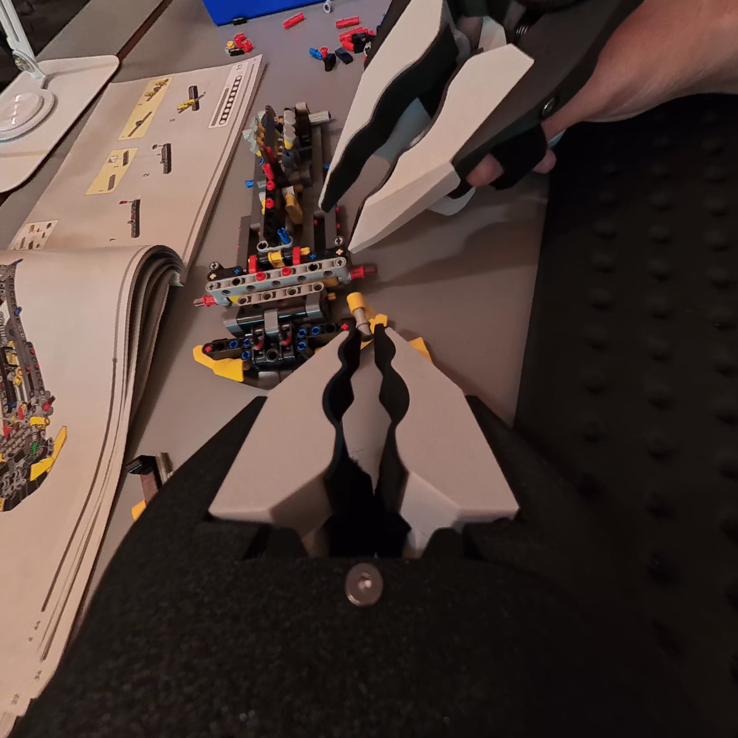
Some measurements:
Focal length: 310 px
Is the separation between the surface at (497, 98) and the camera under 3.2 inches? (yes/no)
No

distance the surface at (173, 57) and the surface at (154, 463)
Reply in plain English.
Close to 18.2 inches.

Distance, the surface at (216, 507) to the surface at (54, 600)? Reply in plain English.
It's about 7.5 inches.

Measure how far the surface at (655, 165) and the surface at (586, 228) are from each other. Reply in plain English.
It's about 2.2 inches.

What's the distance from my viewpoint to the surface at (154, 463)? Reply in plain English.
Around 7.0 inches.

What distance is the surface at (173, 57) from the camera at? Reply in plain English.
It's roughly 14.1 inches from the lens.

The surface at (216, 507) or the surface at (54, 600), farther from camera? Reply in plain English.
The surface at (54, 600) is further away.

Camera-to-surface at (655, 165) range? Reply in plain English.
Around 6.7 inches.

